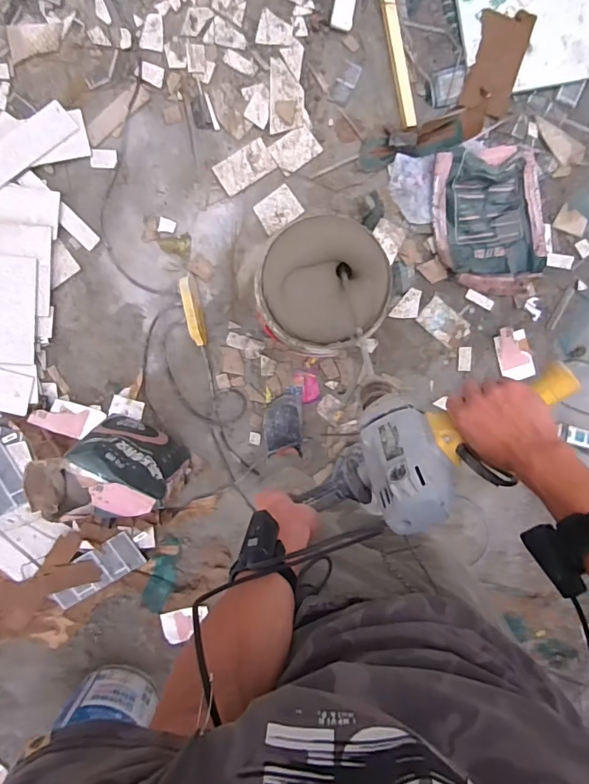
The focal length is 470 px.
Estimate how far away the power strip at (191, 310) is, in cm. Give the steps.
Opposite edges: (185, 275), (201, 346)
Physical size ≈ 21.3 cm
Size in the image = √((201 − 185)² + (346 − 275)²) = 73 px
Depth = focal length × physical size / size in the image = 470 × 21.3 / 73 = 137.1 cm
